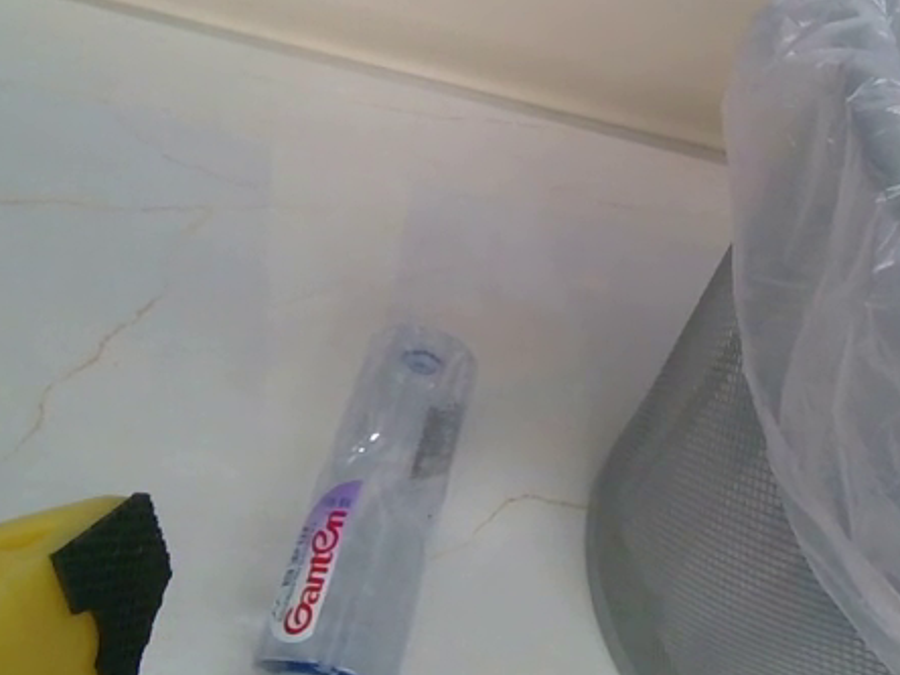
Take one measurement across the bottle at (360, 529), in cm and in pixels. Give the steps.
Real size ≈ 5.2 cm
Edge pixels: (308, 515), (425, 547)
Apparent size = sqrt((425 - 308)^2 + (547 - 515)^2) = 121 px
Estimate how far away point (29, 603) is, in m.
0.073
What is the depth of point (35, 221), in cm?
42.2
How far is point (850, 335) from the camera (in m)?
0.172
